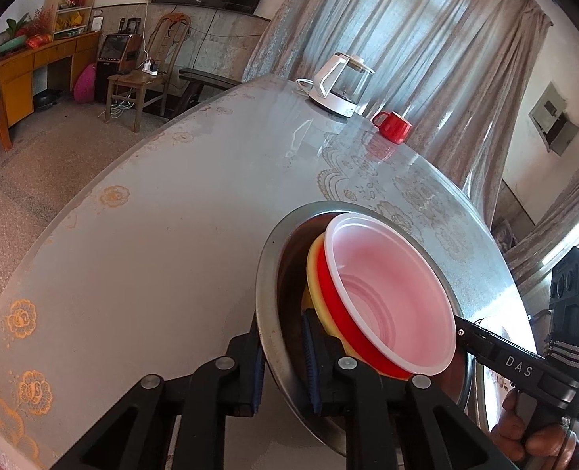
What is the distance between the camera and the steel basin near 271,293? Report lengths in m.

~0.104 meters

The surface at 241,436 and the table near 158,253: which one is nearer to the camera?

The surface at 241,436

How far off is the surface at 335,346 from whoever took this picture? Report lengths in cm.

~8.7 centimeters

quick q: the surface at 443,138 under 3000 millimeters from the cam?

Yep

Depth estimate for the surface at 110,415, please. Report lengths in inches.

~1.6 inches

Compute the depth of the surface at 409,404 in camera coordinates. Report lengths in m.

~0.058 meters

